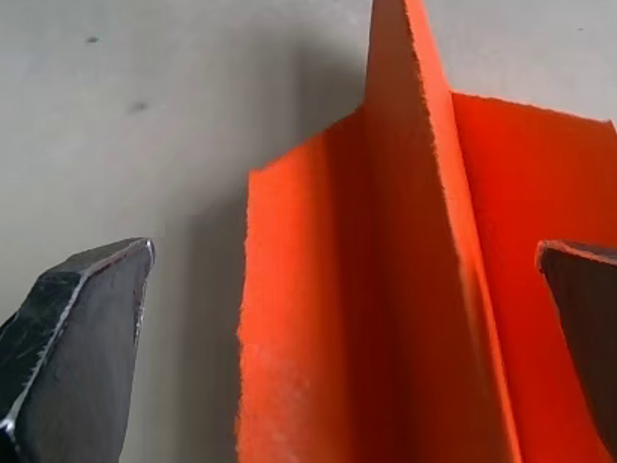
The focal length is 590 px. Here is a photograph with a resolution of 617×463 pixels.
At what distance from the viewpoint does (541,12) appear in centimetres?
18.2

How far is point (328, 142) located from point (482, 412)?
0.267 feet

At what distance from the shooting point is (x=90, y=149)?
0.528 ft

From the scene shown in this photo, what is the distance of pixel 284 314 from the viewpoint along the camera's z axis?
0.393 ft

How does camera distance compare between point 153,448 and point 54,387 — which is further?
point 153,448

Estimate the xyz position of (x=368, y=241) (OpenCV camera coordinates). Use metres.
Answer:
(0.014, 0.002, 0.138)

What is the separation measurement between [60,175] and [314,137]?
6.9 cm

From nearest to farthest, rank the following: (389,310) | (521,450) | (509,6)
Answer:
(521,450) < (389,310) < (509,6)

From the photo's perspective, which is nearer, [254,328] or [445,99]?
[254,328]

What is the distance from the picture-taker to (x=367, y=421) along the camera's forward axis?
114 mm

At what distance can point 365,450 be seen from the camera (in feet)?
0.37

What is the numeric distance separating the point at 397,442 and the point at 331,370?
0.02 m

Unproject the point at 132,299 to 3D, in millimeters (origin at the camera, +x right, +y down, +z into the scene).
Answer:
(-28, 11, 94)

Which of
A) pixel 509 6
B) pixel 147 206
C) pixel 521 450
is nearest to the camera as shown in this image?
pixel 521 450

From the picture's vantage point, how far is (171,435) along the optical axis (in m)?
0.12

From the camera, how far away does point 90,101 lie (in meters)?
0.17

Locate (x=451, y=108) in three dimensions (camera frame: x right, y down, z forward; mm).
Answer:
(35, -30, 144)

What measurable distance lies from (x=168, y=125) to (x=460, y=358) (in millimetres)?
106

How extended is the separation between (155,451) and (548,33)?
15.9 cm

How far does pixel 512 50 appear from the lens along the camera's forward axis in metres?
0.17

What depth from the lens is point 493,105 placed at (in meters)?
0.14

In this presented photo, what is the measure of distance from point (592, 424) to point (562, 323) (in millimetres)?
16
